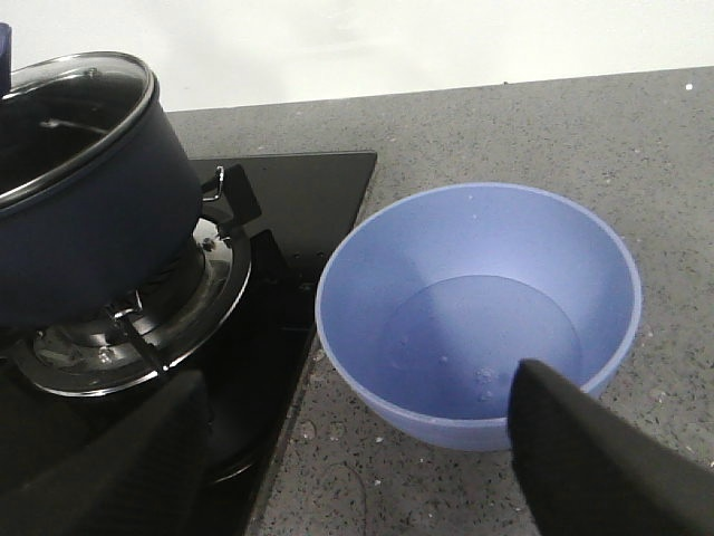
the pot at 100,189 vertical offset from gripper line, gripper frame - 0.005 meters up
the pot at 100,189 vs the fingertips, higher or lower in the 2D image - higher
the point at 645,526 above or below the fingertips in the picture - below
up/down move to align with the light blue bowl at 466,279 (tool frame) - 0.058 meters down
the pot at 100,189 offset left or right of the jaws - 0.129 meters left
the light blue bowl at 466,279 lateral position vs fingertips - 0.066 meters right
